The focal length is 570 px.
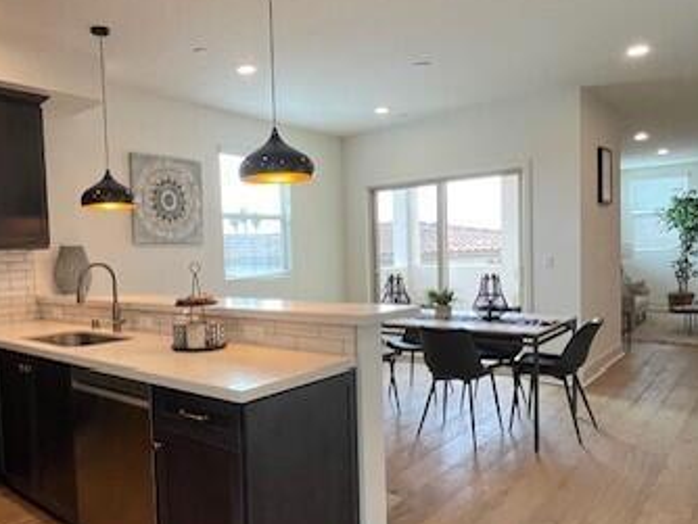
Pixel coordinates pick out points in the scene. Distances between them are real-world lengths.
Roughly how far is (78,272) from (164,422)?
8.17 ft

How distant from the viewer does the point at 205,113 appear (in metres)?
5.44

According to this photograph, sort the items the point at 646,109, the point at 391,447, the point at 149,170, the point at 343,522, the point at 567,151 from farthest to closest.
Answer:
the point at 646,109 → the point at 567,151 → the point at 149,170 → the point at 391,447 → the point at 343,522

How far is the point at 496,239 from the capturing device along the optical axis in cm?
659

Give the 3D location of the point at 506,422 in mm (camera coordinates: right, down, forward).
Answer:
(1098, 1182, 4361)

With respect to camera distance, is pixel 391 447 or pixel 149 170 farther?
pixel 149 170

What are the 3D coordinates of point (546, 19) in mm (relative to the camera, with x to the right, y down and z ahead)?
(1185, -1506, 3918)

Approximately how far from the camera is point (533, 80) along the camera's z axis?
5381mm

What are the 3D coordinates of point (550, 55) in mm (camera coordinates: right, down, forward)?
(1447, -1533, 4675)

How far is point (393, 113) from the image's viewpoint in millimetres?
6305

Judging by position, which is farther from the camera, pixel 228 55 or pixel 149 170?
pixel 149 170

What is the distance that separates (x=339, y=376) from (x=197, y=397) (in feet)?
1.83

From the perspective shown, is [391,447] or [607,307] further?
[607,307]

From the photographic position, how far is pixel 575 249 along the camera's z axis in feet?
18.6

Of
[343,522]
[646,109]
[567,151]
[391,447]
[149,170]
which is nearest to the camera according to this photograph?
[343,522]

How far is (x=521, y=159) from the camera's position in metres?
5.96

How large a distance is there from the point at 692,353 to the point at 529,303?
2478mm

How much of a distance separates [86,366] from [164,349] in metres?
0.35

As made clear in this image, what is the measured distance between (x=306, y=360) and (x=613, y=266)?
18.0ft

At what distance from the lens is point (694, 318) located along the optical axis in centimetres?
1025

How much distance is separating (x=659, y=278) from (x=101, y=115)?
10.3 metres

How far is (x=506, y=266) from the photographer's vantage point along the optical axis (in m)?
6.54

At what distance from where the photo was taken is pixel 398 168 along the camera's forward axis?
22.6ft
